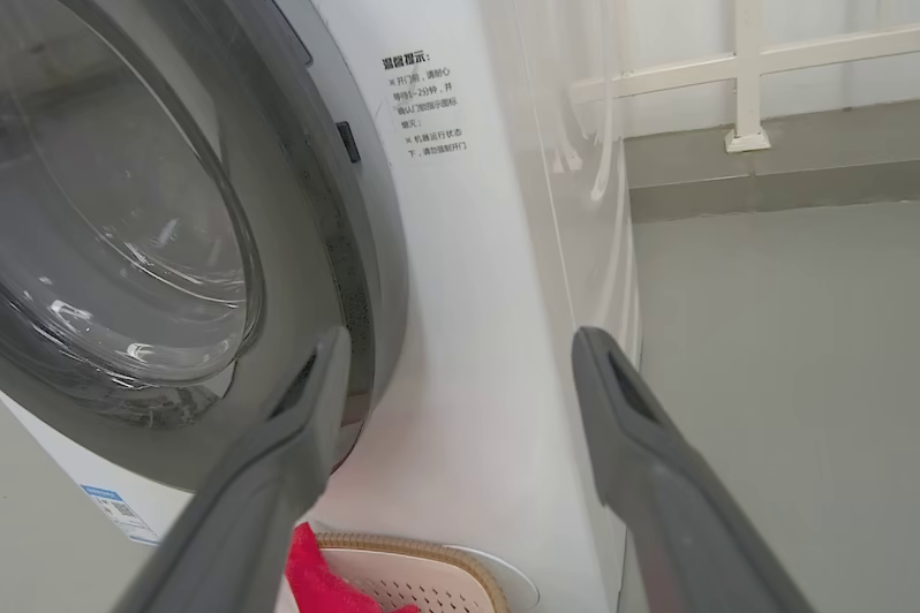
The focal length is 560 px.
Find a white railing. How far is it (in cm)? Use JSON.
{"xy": [865, 43], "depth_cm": 86.0}
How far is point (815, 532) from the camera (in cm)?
48.5
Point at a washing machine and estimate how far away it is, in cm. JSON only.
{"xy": [189, 75], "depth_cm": 23.8}
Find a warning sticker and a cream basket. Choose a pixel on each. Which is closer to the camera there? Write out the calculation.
Warning sticker: pixel (424, 98), depth: about 24.5 cm
Cream basket: pixel (420, 573), depth: about 43.3 cm
Depths: 24.5 < 43.3
Closer to the camera: warning sticker
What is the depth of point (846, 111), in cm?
97.2
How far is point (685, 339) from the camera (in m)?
0.728
